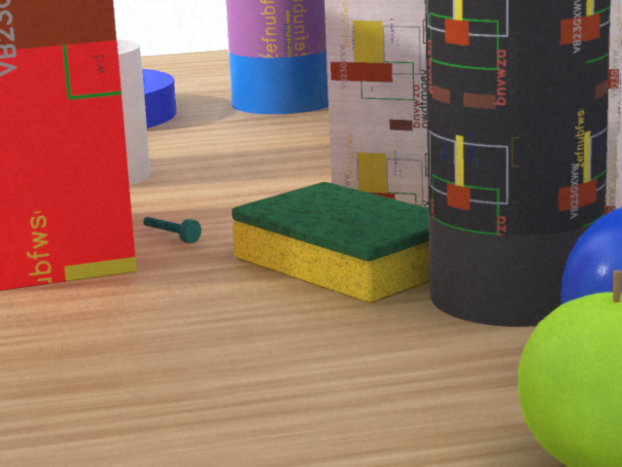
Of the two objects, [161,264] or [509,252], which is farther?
[161,264]

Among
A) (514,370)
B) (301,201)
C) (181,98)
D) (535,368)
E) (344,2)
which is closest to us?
(535,368)

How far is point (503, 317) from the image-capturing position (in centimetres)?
59.0

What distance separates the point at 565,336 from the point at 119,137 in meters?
0.281

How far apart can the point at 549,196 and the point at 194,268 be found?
0.189 m

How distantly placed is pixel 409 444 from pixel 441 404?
0.035 m

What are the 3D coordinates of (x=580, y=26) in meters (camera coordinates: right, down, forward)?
(0.107, -0.082, 0.557)

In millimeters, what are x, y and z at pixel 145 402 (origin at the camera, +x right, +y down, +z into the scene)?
(-63, 64, 533)

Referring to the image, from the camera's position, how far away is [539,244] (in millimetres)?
579

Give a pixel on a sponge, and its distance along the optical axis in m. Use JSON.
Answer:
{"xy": [337, 239], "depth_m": 0.627}

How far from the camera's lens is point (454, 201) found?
1.925 ft

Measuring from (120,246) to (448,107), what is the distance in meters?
0.183

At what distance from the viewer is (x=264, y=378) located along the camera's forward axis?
549 mm

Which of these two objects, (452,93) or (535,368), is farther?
(452,93)

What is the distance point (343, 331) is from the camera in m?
0.593

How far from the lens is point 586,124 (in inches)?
22.51

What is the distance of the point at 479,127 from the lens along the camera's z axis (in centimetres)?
56.9

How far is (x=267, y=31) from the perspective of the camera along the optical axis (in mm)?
967
